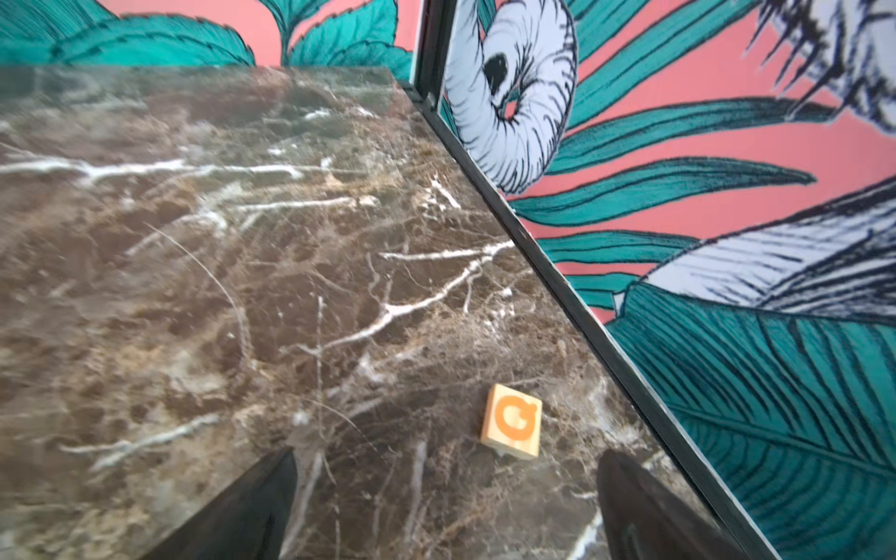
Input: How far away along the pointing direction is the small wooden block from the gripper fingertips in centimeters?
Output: 6.2
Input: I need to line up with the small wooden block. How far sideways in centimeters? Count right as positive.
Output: +3.9
